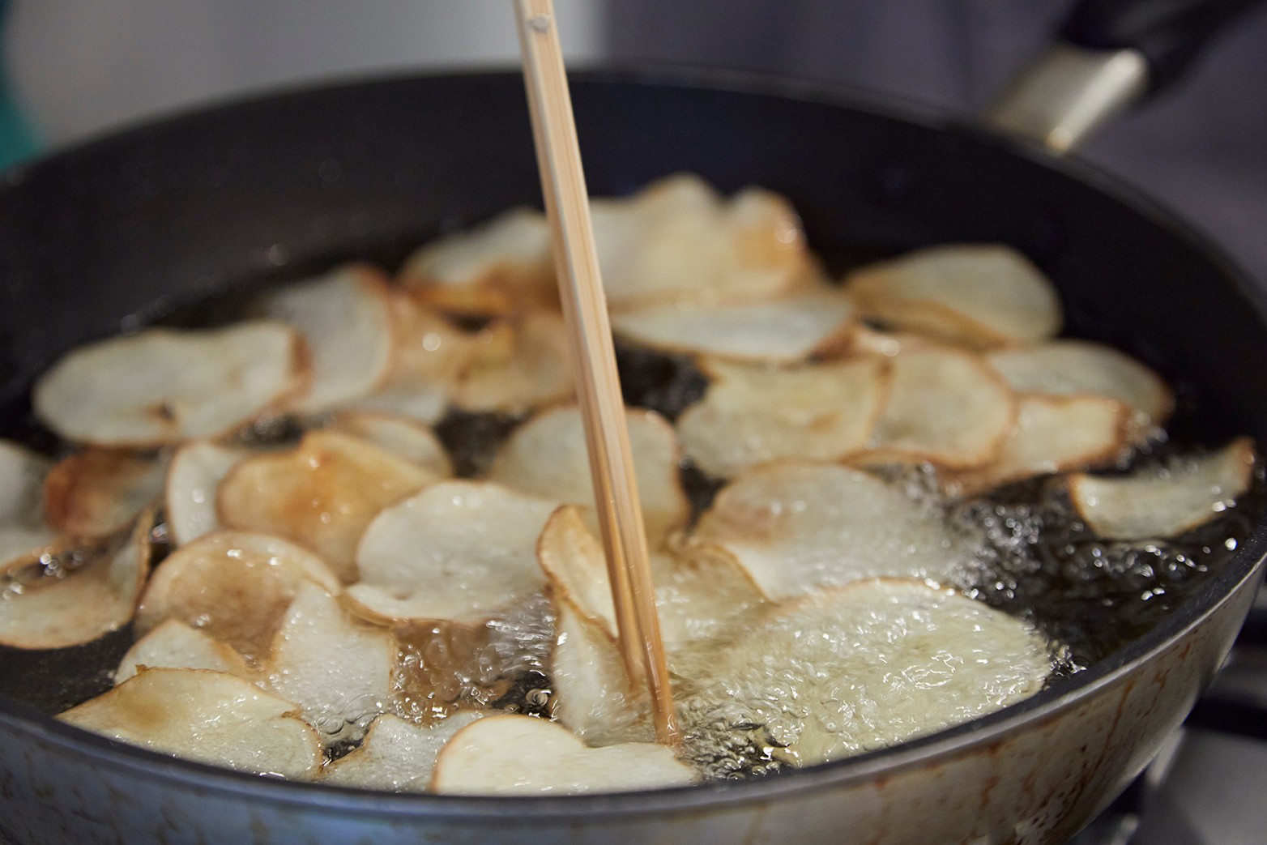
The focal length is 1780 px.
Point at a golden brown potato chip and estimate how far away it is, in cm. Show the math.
Pixel: (172, 384)
Endpoints: (36, 407), (305, 361)
Apparent size = sqrt((305 - 36)^2 + (407 - 361)^2) = 273 px
Actual size: about 6.7 cm
Distance from the camera = focal length * actual size / apparent size = 1780 * 6.7 / 273 = 43.7 cm
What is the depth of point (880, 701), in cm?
33.5
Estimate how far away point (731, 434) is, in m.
0.42
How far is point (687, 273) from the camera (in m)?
0.47
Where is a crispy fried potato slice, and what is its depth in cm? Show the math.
Pixel: (862, 667)
Endpoints: (680, 696), (1047, 645)
Apparent size = sqrt((1047 - 680)^2 + (696 - 645)^2) = 371 px
Actual size: about 7.1 cm
Distance from the camera = focal length * actual size / apparent size = 1780 * 7.1 / 371 = 34.1 cm
